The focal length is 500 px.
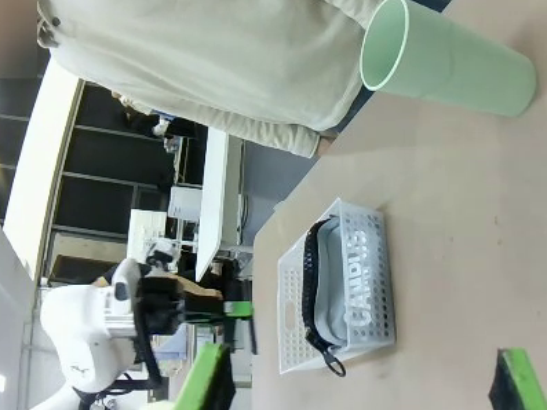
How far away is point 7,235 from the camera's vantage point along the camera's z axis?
182.83 inches

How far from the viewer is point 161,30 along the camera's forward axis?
2.368 feet

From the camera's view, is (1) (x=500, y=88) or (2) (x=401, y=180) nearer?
(1) (x=500, y=88)

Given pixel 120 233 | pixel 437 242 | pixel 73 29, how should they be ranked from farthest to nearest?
1. pixel 120 233
2. pixel 73 29
3. pixel 437 242

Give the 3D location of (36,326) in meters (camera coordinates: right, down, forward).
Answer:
(-2.603, 1.305, 4.968)

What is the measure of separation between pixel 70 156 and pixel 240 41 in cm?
472.7

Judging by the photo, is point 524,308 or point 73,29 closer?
point 524,308

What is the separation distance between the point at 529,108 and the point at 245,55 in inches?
18.21

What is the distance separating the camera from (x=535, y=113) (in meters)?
0.400

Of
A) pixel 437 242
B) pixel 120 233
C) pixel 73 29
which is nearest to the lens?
pixel 437 242

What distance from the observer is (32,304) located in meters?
5.163

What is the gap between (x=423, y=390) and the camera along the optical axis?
51.1 centimetres

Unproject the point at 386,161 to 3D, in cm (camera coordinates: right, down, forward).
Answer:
(15.1, -5.9, 66.3)

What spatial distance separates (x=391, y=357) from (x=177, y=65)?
0.541m

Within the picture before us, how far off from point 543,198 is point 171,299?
0.524 meters

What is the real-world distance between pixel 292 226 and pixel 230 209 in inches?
41.09

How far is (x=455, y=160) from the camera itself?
515 millimetres

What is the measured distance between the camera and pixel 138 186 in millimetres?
5128

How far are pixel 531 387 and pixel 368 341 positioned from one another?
1.561ft

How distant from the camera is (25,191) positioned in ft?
15.327

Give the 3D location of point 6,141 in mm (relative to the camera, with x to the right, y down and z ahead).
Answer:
(-2654, -626, 4477)

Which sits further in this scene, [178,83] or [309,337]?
[178,83]

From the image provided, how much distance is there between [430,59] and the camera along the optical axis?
347 mm
